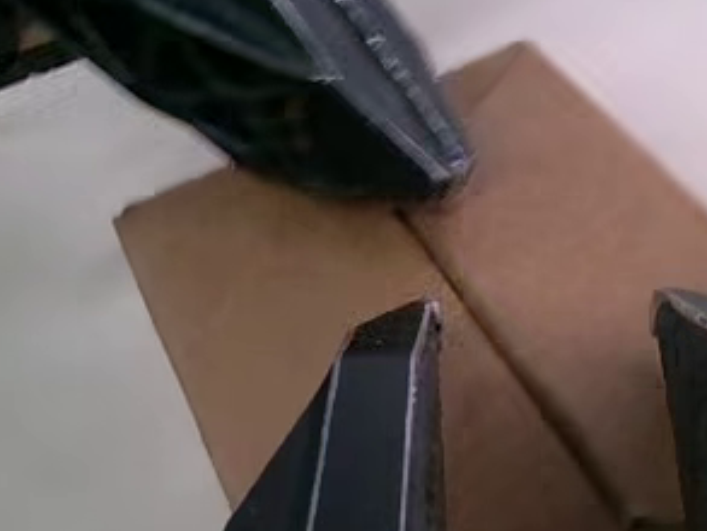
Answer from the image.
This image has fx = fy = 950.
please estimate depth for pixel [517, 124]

It's roughly 134 millimeters from the lens.

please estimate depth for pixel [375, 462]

It's roughly 70 millimeters from the lens.

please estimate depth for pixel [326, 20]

It's roughly 122 millimeters from the lens.

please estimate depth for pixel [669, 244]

It's roughly 116 millimeters from the lens.

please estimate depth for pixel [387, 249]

It's roughly 122 millimeters from the lens.

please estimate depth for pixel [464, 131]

It's roughly 134 millimeters from the lens.

